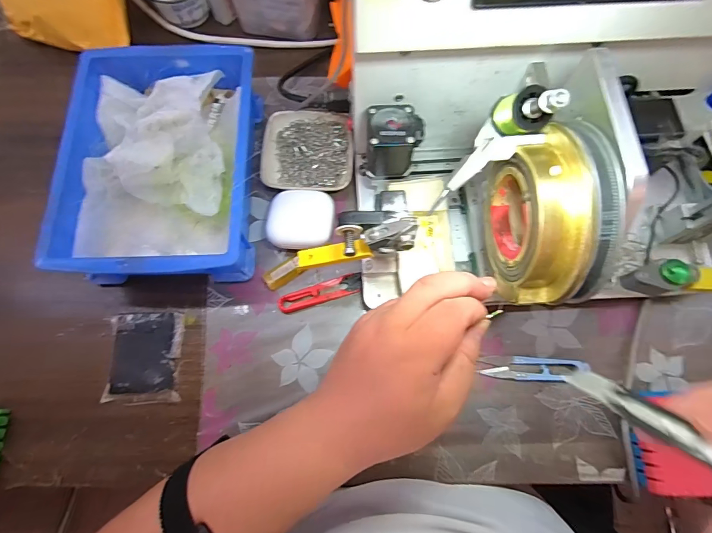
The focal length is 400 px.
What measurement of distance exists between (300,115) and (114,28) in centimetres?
25.5

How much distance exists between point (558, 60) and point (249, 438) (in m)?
0.37

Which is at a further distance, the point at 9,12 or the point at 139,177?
the point at 9,12

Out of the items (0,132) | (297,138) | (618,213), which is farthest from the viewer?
(0,132)

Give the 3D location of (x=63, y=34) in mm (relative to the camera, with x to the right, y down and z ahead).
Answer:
(-352, -280, 481)

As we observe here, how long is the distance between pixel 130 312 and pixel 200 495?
226mm

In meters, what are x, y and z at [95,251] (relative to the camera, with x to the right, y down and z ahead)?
(-0.263, -0.015, 0.402)

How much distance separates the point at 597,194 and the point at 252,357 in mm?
326

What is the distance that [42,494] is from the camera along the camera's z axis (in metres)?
0.91

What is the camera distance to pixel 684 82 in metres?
0.36

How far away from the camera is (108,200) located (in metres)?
0.41

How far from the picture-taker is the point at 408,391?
0.677 feet

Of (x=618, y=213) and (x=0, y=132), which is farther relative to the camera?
(x=0, y=132)

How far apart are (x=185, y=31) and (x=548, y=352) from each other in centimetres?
57.2

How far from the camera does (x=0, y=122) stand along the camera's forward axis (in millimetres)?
492

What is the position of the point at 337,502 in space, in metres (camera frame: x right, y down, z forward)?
(-0.015, 0.197, 0.332)

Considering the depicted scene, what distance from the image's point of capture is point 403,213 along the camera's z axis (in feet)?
1.00

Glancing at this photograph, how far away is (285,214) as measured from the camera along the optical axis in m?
0.41

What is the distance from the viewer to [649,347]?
1.295ft

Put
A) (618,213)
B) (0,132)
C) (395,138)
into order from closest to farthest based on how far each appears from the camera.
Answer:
(618,213), (395,138), (0,132)

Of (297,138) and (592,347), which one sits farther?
(297,138)

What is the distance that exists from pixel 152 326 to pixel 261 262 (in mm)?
125

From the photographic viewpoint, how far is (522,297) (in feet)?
0.89
